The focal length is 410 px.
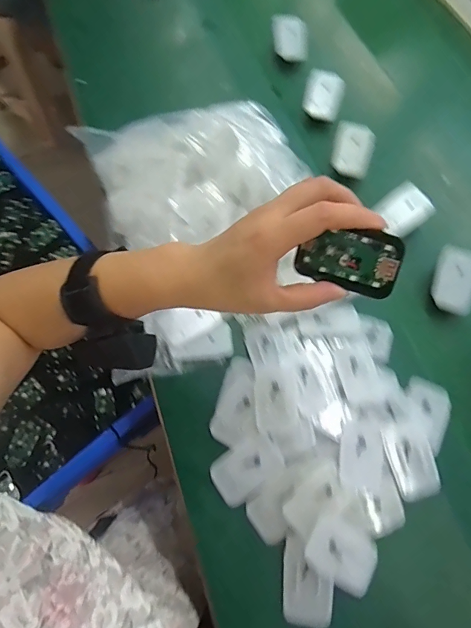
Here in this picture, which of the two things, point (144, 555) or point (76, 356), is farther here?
point (76, 356)

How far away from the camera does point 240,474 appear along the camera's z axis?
408mm

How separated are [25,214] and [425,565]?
0.724m

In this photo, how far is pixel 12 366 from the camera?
1.056 feet

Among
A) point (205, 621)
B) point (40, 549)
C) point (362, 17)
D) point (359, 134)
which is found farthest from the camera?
point (362, 17)

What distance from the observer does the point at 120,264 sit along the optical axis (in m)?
0.311

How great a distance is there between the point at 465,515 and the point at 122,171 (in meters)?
0.552

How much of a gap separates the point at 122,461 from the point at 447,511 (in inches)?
32.33

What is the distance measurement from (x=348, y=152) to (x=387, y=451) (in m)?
0.389

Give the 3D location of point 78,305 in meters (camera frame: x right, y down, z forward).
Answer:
(-0.121, -0.007, 0.315)

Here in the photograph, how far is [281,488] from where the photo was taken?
0.400 m

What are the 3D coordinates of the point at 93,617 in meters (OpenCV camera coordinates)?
(-0.085, 0.181, 0.243)

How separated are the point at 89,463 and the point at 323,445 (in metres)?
0.308

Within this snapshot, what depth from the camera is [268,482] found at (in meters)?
0.403

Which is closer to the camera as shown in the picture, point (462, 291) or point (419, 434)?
point (419, 434)

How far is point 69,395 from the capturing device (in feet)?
1.937

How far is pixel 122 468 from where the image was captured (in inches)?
40.91

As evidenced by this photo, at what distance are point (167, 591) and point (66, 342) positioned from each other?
10.71 inches

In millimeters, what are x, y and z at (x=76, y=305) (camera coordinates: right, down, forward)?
(-123, -6, 315)

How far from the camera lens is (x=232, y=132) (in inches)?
18.72

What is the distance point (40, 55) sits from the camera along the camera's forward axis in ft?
4.124

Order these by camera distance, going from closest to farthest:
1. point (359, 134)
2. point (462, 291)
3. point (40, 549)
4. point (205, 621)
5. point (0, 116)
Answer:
point (40, 549), point (205, 621), point (462, 291), point (359, 134), point (0, 116)
